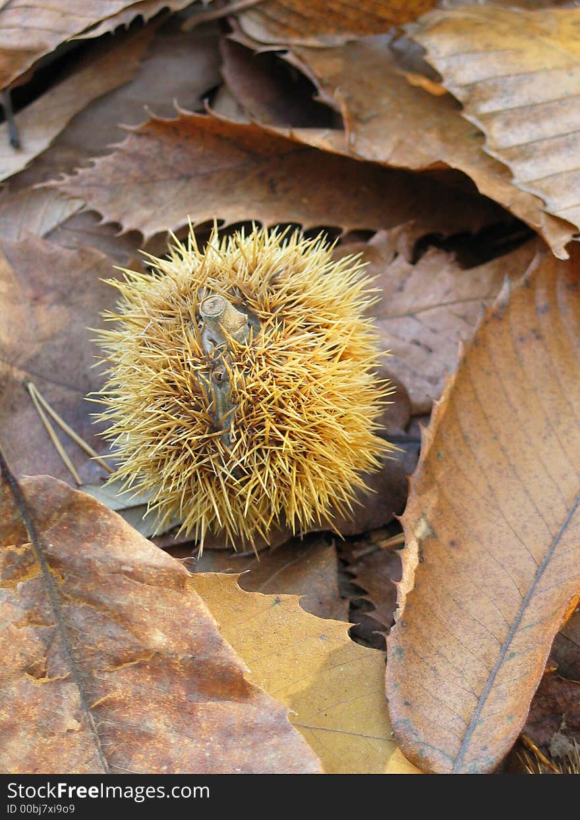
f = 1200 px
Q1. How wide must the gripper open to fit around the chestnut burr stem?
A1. 8 millimeters

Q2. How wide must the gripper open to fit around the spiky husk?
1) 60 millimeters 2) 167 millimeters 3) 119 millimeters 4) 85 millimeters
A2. 1

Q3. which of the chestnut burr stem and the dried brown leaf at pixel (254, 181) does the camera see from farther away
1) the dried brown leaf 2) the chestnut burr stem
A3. 1

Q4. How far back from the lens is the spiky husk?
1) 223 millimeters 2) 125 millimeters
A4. 1

